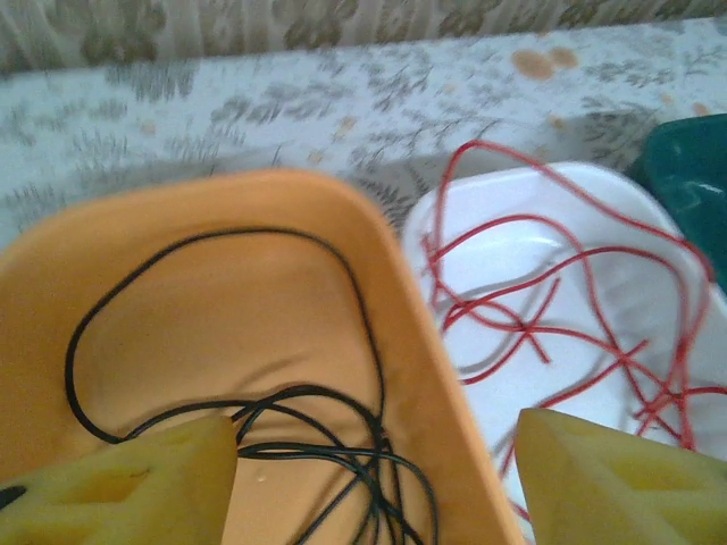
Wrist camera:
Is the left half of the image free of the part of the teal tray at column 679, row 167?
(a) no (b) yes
b
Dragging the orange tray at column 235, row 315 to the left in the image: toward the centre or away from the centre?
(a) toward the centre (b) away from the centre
b
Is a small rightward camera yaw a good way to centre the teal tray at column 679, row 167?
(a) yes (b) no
a
